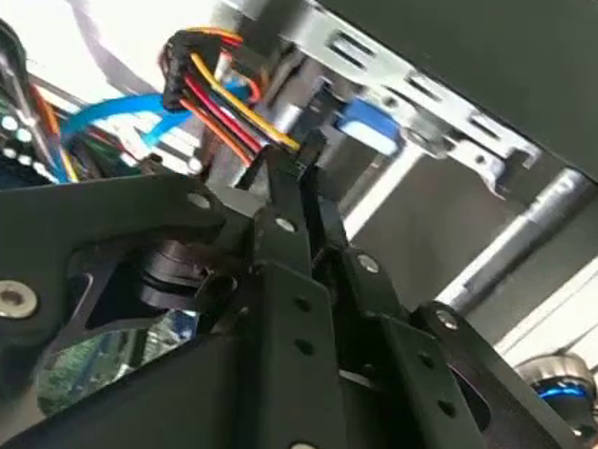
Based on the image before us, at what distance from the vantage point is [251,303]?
9.0cm

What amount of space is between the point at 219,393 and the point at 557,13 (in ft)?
0.410

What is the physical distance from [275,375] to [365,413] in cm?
2.2

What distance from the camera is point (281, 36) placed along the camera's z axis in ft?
0.480

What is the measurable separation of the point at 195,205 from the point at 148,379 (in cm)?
4.4

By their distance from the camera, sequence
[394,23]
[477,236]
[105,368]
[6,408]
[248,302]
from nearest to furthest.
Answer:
[6,408] < [248,302] < [394,23] < [477,236] < [105,368]

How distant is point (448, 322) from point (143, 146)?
0.190 m

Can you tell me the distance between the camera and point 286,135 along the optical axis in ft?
0.592

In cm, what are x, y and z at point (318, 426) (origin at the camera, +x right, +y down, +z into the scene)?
(0.2, 2.5, 6.9)

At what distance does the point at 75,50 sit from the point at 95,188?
0.812ft

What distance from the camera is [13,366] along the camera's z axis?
0.211 ft

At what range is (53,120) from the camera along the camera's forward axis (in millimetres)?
257

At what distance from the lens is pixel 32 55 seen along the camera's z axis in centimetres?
30.7

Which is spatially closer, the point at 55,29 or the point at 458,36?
the point at 458,36

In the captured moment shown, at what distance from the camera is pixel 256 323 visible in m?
0.084

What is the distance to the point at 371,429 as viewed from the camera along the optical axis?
8.5 centimetres

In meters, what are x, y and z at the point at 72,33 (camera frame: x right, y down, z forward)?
(-0.125, -0.105, 0.302)

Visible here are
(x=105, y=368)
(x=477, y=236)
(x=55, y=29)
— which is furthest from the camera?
(x=105, y=368)

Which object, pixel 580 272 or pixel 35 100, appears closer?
pixel 580 272

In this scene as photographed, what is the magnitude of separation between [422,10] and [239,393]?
0.348 feet

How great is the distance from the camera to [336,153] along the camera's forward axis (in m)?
0.183

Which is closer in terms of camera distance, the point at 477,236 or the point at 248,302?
the point at 248,302

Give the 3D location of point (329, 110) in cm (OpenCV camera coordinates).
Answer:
(0.9, -3.5, 17.7)
